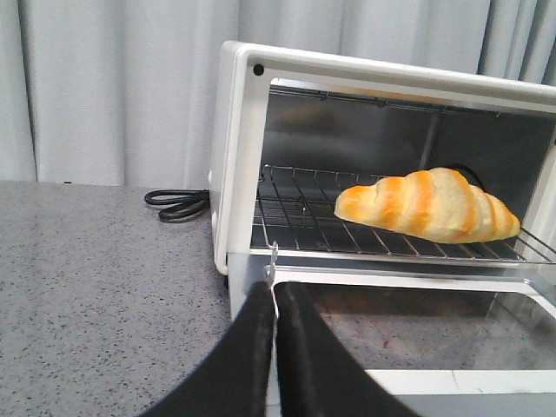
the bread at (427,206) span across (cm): 6
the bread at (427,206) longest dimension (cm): 14
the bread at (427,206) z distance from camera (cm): 33
